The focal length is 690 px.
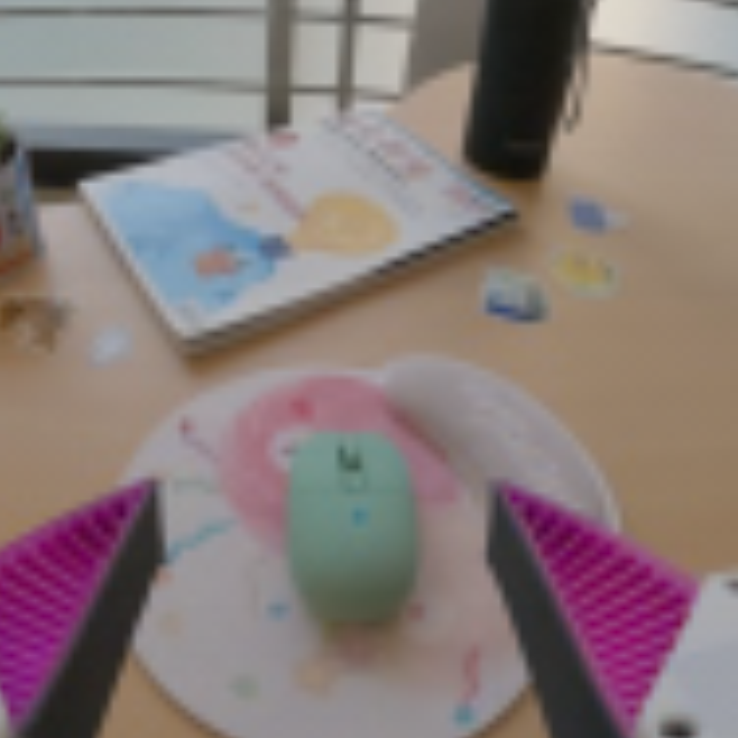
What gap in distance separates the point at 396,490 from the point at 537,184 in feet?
1.20

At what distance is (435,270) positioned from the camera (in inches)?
18.59

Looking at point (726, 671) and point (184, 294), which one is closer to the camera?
point (726, 671)

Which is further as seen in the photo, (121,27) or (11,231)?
(121,27)

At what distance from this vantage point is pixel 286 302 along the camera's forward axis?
420 mm

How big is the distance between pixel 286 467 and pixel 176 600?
0.09 m

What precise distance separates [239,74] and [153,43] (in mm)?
253

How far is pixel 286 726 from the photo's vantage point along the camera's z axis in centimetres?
25.5

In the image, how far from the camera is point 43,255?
440 mm

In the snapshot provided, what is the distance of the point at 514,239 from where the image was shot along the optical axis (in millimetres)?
508

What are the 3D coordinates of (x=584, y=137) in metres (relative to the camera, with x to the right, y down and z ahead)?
(0.223, -0.226, 0.645)

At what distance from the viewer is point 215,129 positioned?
70.86 inches

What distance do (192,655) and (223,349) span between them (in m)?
0.19

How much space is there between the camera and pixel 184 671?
10.47 inches

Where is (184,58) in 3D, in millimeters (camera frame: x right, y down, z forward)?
(-490, -814, 1648)

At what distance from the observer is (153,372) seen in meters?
0.38

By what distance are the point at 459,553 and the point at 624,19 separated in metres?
1.82

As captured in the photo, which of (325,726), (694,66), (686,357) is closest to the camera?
(325,726)

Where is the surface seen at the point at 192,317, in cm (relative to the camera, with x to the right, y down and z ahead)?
(-10.5, -2.9, 40.1)

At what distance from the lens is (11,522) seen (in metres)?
0.30

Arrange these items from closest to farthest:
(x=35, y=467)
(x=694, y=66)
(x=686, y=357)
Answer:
(x=35, y=467), (x=686, y=357), (x=694, y=66)

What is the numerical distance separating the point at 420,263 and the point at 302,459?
0.20 m
